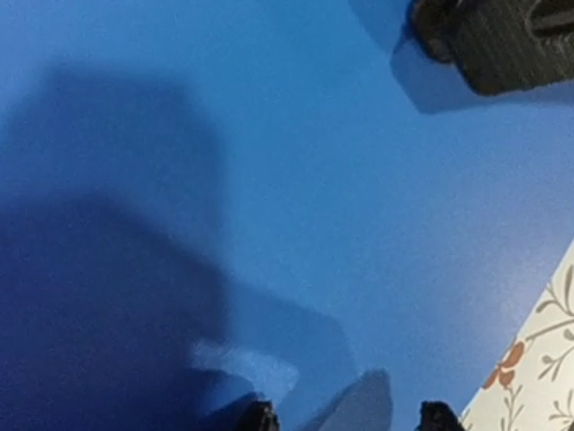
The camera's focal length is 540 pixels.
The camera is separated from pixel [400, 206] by 11.3 cm.
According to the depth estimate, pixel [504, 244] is 13.1 cm from the camera.
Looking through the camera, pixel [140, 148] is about 8.6 cm away.
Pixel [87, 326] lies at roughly 8.5 cm from the camera.
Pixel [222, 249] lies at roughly 9.5 cm from the camera.
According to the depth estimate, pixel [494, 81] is 9.0 cm from the camera.
